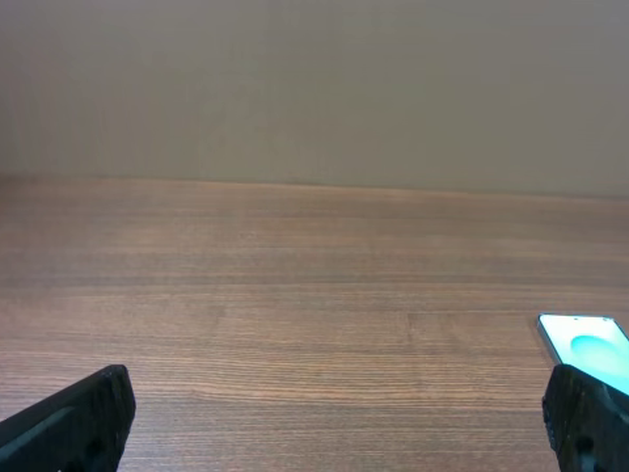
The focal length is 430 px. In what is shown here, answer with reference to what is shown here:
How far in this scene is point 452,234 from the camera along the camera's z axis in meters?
0.508

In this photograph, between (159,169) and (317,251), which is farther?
(159,169)

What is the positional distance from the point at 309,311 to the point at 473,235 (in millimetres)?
243

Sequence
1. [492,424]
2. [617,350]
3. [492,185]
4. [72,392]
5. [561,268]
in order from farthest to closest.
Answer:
1. [492,185]
2. [561,268]
3. [617,350]
4. [492,424]
5. [72,392]

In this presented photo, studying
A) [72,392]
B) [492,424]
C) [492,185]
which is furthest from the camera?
[492,185]

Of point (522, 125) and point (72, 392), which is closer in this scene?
point (72, 392)

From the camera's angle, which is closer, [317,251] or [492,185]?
[317,251]

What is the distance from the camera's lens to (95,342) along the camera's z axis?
34.8 cm

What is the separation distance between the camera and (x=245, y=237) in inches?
19.43

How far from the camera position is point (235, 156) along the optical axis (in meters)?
0.621

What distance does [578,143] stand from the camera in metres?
0.578

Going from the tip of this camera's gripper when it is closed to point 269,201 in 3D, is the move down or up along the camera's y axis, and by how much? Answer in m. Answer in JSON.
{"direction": "up", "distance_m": 0.081}

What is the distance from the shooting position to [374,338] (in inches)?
13.88

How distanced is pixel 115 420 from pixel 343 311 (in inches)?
11.91

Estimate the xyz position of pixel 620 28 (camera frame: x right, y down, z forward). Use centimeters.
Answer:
(38.2, -26.0, 50.1)

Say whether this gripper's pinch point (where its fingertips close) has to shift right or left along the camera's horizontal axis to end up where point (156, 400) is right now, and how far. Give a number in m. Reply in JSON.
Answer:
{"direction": "left", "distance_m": 0.114}

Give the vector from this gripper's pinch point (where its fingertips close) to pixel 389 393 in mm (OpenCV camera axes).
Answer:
(49, 80, 208)

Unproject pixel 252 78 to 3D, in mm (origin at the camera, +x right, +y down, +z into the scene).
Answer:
(-81, -207, 564)

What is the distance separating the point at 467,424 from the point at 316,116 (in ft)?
1.422

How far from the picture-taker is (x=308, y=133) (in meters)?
0.597

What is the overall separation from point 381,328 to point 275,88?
361mm

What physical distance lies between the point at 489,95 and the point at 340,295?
0.357 meters

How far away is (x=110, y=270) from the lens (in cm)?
43.5

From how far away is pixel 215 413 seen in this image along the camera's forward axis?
29.1 cm

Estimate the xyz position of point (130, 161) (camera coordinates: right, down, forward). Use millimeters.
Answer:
(-267, -108, 636)

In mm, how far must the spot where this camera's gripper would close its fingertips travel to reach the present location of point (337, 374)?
235

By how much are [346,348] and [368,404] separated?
57 millimetres
